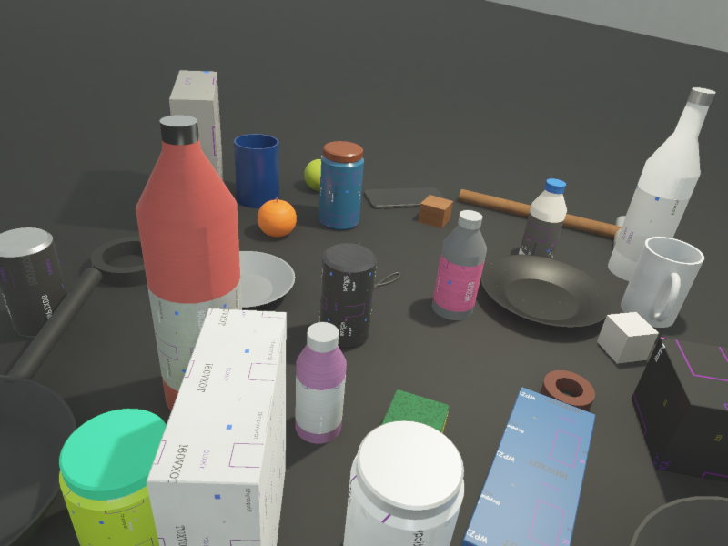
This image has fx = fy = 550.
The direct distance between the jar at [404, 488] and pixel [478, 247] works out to 40.5 cm.
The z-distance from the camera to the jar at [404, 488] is 38.6 cm.
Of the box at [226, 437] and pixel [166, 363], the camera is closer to the box at [226, 437].
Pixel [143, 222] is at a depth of 47.4 cm.
